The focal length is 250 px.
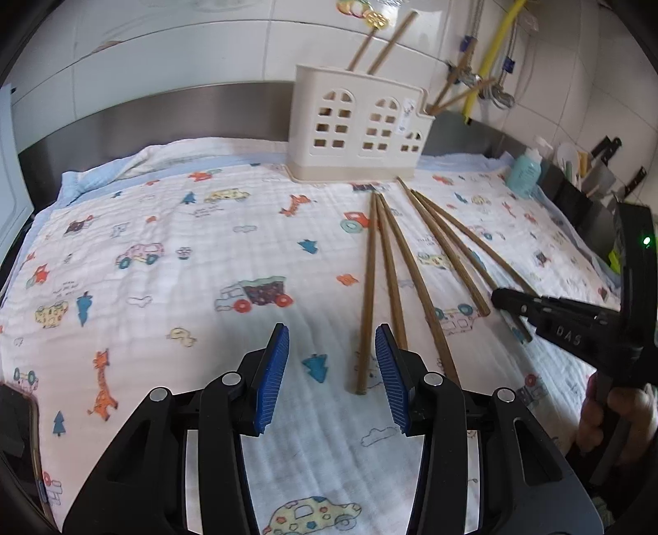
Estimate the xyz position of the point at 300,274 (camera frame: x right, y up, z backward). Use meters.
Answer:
(-0.024, -0.006, -0.192)

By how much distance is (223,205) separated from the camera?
24.0 centimetres

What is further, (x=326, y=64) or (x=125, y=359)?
(x=326, y=64)

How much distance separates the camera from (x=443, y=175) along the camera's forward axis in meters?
0.409

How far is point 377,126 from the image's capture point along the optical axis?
0.879ft

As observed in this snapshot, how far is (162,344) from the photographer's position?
130mm

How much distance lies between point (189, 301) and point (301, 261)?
0.093 meters

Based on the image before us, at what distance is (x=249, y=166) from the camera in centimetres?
31.0

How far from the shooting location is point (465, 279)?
214mm

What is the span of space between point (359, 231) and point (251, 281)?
115 mm

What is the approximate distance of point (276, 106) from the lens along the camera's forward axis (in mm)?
322

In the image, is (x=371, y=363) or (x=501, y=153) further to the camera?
(x=501, y=153)

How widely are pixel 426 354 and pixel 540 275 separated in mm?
234

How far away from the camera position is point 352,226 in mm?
246

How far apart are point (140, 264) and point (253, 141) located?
256 mm

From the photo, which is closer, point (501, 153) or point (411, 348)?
point (411, 348)

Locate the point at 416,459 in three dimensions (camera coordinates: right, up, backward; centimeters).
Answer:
(4.8, -10.9, -10.6)
